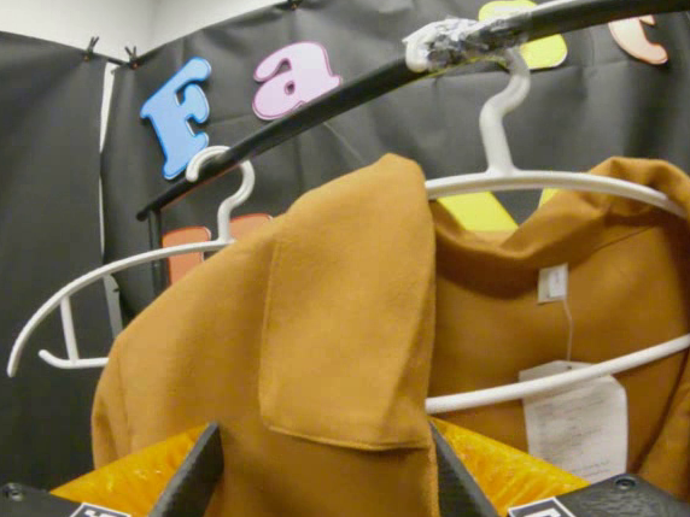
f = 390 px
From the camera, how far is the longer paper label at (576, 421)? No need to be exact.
The camera sees the longer paper label at (576, 421) at a depth of 13 centimetres.
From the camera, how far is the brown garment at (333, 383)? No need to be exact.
The camera sees the brown garment at (333, 383) at a depth of 11 centimetres.
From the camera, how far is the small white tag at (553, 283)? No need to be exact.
The camera sees the small white tag at (553, 283) at a depth of 15 centimetres.
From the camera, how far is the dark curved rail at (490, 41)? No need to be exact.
The camera sees the dark curved rail at (490, 41) at a depth of 13 centimetres.
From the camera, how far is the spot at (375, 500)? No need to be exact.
The camera sees the spot at (375, 500) at a depth of 10 centimetres.
